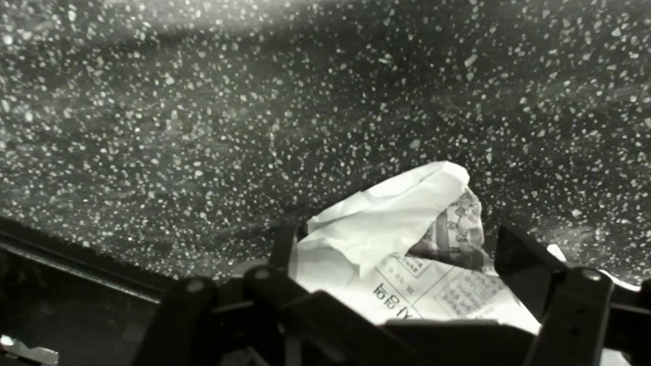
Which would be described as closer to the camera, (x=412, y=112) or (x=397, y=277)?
(x=412, y=112)

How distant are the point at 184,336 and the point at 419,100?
0.12 m

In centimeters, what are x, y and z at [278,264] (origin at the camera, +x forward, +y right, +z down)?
(12.5, -1.6, 2.6)

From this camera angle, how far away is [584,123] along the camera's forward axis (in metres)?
0.15

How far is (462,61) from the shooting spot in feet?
0.48

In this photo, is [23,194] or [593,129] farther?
[23,194]

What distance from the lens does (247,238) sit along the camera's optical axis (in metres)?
0.19

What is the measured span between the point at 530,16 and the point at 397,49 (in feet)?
0.16

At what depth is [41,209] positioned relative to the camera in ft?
0.61

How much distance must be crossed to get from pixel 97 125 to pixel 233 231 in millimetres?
77

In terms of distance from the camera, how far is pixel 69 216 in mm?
187

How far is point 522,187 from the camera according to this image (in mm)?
168

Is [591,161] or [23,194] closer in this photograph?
[591,161]

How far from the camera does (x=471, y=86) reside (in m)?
0.15

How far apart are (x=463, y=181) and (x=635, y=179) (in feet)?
0.25

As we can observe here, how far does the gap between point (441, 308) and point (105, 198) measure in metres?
0.17

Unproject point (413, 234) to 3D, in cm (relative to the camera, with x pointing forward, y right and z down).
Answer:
(17.2, 4.0, 2.3)

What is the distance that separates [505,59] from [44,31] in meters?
0.18

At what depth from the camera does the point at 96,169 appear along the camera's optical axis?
0.575 ft

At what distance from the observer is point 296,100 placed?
6.17 inches

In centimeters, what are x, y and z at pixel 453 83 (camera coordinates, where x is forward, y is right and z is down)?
(15.1, 5.1, -4.1)
